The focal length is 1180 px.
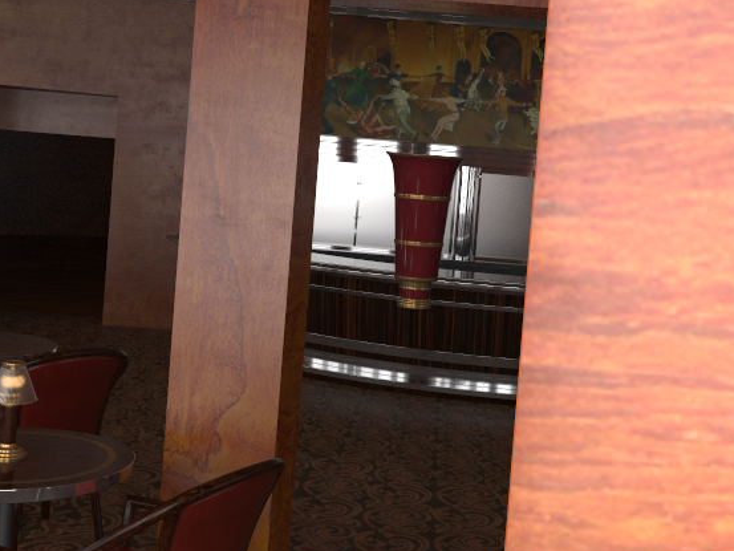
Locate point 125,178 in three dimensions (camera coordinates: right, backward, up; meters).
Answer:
(-2.57, -12.85, 1.04)

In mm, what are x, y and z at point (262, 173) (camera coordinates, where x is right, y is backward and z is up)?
(-306, -3494, 302)

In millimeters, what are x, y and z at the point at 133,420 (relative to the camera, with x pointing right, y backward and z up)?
(-1648, -8669, -1021)

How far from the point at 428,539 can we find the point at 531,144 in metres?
8.30

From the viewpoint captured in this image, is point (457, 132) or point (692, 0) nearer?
point (692, 0)

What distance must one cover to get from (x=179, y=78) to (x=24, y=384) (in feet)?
32.3

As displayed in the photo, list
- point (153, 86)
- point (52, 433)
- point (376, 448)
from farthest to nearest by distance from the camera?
1. point (153, 86)
2. point (376, 448)
3. point (52, 433)

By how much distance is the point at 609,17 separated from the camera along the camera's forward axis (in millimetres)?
906

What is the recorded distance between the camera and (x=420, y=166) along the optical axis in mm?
5630

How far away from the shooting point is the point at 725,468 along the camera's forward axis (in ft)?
3.04

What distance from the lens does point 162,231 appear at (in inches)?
507

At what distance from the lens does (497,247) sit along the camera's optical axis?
13127 millimetres

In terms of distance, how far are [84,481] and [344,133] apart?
10.1 metres

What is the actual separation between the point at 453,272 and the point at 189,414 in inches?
273

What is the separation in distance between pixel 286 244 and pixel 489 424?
599cm

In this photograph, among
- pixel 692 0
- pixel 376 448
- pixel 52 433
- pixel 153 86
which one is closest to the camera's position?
pixel 692 0

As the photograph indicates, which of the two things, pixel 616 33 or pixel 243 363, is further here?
pixel 243 363

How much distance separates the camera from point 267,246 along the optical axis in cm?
351

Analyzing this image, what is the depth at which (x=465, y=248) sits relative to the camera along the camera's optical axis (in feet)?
42.5

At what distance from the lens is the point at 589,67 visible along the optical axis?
0.91 metres

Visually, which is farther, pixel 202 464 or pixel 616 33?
pixel 202 464

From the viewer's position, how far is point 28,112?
13.3 metres

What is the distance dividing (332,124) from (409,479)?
7484 millimetres
